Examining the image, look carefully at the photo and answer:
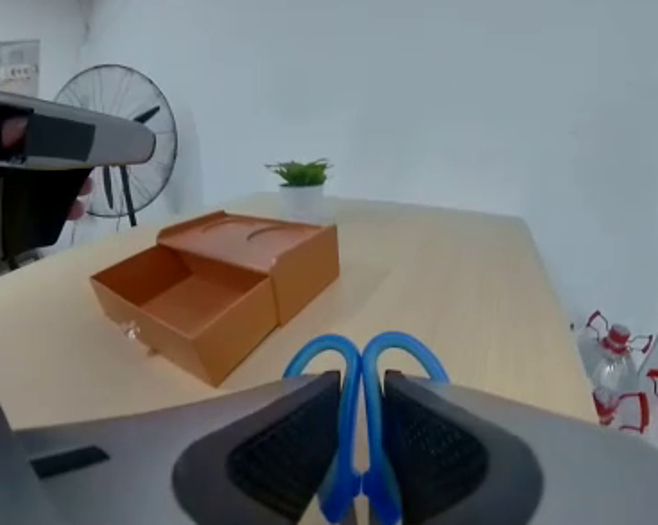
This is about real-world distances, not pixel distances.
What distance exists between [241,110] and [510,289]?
113.8 centimetres

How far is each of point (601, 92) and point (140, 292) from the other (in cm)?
107.3

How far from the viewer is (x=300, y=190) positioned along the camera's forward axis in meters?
0.57

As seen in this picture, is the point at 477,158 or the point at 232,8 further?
the point at 232,8

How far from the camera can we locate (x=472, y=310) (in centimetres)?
29.6

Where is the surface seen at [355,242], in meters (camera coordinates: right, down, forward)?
(0.051, -0.038, 0.518)

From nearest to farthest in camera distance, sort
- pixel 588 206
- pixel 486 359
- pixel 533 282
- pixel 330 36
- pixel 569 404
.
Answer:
pixel 569 404 < pixel 486 359 < pixel 533 282 < pixel 588 206 < pixel 330 36

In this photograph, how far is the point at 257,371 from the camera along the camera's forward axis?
9.39 inches

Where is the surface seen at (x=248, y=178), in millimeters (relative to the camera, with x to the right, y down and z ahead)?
(-352, -356, 1125)

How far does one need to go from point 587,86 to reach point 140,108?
5.602ft

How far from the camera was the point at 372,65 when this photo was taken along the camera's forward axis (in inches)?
27.53

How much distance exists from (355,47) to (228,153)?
70.3 centimetres

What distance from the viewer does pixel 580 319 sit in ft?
2.15

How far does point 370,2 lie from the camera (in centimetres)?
61.3

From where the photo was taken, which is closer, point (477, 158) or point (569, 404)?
point (569, 404)

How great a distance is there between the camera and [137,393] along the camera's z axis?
0.712ft

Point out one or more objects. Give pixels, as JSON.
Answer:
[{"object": "blue-handled scissors", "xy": [364, 375]}]

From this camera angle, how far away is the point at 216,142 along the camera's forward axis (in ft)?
3.76
